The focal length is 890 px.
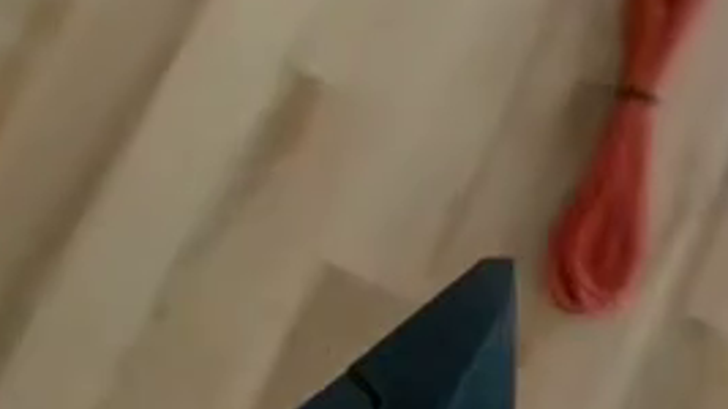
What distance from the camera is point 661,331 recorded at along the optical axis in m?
0.350

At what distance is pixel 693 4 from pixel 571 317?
0.453 ft

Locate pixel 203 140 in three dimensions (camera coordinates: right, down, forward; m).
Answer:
(-0.061, -0.026, 0.369)

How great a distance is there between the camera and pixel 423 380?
0.075 meters

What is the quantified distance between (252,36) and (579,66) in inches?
5.25

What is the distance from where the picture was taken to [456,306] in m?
0.091

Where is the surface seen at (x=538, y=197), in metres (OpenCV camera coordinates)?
(0.071, -0.003, 0.356)

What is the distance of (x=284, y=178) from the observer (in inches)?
14.39

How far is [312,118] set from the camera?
1.199ft

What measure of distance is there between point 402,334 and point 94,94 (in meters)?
0.312

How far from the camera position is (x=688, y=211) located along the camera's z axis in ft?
1.150

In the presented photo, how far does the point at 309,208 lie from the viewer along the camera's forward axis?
0.364 m

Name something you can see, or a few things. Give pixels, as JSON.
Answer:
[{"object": "cable", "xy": [625, 134]}]

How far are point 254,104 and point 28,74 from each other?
8.7 centimetres

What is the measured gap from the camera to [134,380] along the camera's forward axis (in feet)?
1.207
